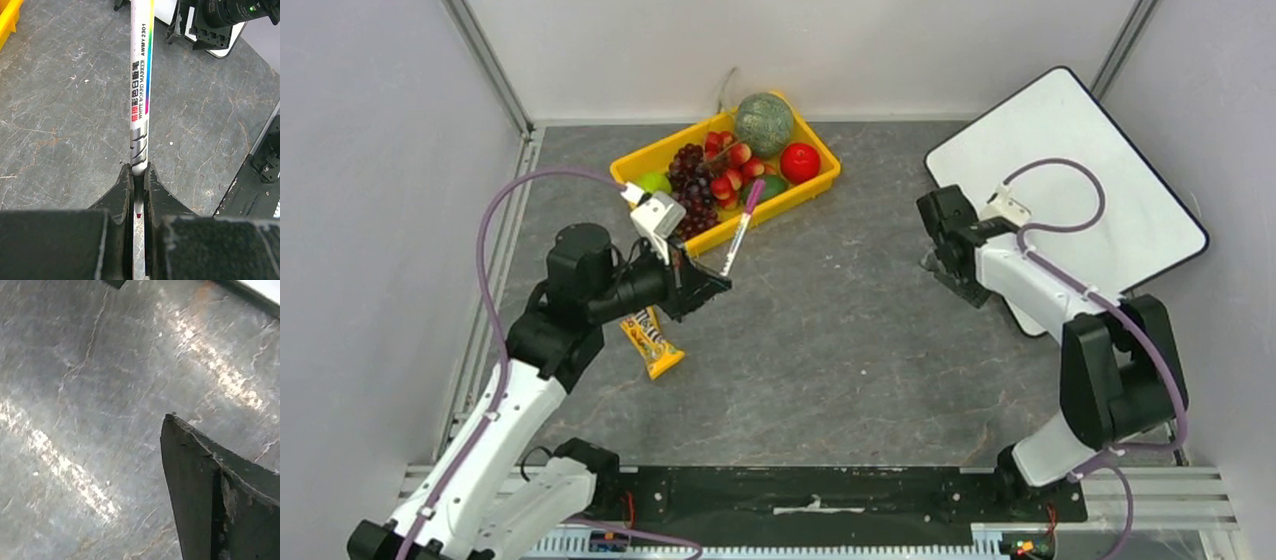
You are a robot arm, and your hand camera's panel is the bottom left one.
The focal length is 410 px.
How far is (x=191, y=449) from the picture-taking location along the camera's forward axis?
0.400 ft

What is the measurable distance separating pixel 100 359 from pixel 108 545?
0.352 feet

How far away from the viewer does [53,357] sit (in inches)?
7.79

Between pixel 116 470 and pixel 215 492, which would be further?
pixel 116 470

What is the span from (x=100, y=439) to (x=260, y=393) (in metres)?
0.08

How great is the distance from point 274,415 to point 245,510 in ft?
0.48

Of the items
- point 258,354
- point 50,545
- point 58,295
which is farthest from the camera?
point 50,545

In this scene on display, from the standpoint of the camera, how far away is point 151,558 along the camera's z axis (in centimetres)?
24.4

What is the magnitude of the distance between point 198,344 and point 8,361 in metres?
0.10

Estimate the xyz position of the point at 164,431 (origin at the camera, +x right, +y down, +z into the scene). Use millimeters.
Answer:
(9, 4, 156)

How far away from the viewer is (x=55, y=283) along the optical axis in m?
0.19

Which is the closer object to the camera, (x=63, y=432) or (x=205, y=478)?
(x=205, y=478)

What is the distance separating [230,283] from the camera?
16.5cm

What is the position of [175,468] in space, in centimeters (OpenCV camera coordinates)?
(1.1, 1.5, 13.7)

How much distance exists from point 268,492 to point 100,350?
5.19 inches

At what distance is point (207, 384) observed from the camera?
0.21m

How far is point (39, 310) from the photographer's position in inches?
7.46

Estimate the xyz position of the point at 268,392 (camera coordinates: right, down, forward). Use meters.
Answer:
(0.063, -0.015, 0.217)

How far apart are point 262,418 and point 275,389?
16 millimetres

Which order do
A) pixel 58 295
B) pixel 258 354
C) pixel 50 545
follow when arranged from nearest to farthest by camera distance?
1. pixel 58 295
2. pixel 258 354
3. pixel 50 545

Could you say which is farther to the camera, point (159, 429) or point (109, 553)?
point (109, 553)

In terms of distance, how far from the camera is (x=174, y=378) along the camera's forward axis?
20.9cm

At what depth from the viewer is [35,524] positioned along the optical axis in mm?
229
